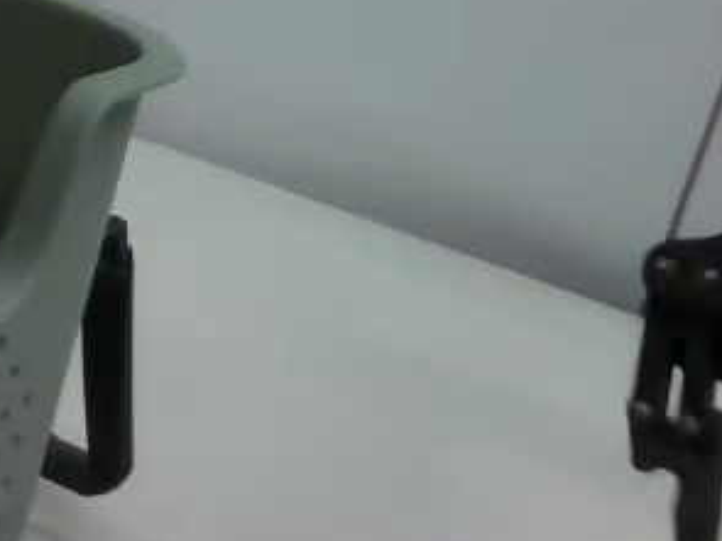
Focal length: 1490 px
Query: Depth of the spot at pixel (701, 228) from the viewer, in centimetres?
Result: Looks like 89.0 centimetres.
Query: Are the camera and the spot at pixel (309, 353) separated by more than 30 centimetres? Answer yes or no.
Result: Yes
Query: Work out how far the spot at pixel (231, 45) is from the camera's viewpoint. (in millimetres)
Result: Depth: 926 millimetres.
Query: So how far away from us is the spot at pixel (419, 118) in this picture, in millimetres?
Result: Roughly 907 millimetres.
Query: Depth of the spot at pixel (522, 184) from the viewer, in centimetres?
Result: Somewhere near 90.4 centimetres.
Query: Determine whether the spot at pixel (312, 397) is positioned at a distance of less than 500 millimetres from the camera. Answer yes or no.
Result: No
